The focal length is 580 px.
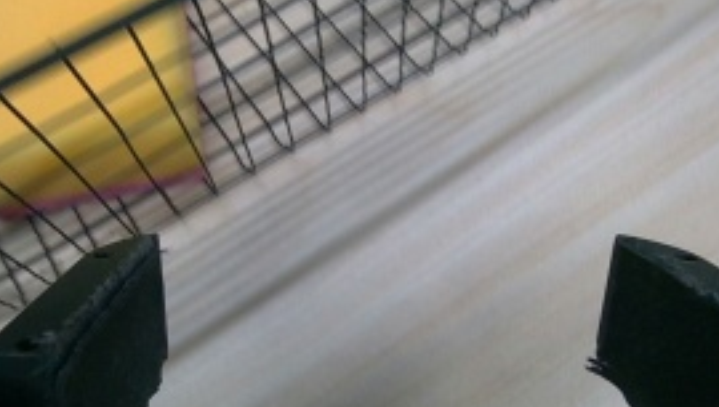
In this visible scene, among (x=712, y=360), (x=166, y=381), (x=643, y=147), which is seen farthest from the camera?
(x=643, y=147)

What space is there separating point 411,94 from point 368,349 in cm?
8.5

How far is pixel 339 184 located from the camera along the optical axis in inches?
7.14

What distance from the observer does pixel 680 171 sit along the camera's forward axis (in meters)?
0.181

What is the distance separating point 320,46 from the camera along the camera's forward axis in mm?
184

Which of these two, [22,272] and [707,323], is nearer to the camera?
[707,323]

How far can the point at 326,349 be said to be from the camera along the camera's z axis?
0.161m

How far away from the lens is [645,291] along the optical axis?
0.086m

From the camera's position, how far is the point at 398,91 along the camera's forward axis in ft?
0.637

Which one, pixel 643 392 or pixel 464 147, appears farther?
pixel 464 147

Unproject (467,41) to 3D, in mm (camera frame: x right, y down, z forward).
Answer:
(36, -55, 200)

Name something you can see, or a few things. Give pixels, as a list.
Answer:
- wire basket (328, 57)

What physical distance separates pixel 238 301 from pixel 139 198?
0.156 feet

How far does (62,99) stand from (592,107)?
0.525ft

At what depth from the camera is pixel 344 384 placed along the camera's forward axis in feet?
0.516

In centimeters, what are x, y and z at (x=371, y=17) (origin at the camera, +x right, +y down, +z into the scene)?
(0.4, -6.5, 20.4)

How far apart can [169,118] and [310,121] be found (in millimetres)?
48

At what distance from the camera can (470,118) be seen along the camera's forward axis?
0.190 meters
